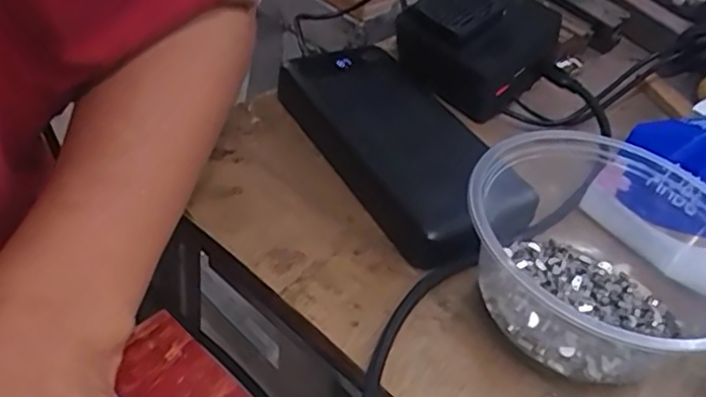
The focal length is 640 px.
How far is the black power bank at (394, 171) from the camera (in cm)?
33.8
